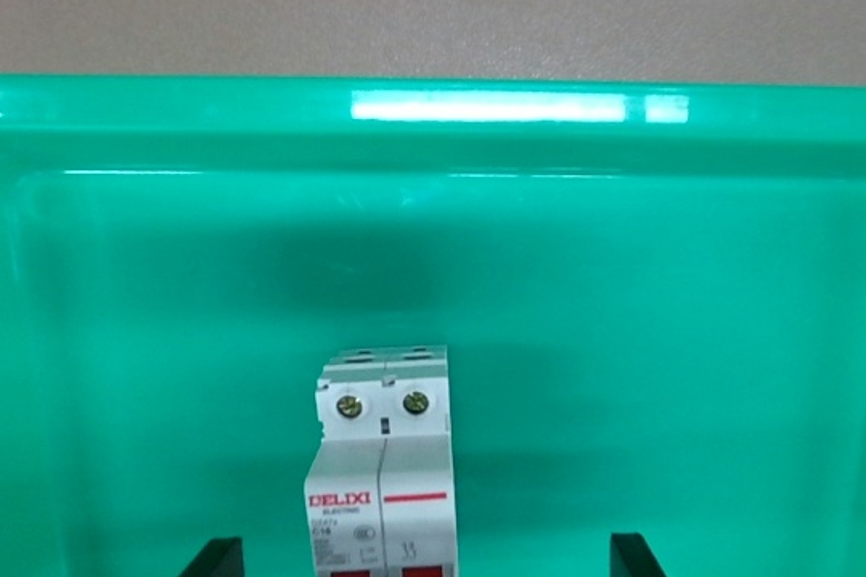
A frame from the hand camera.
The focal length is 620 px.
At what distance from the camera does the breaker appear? ~15.1 centimetres
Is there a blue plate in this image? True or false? false
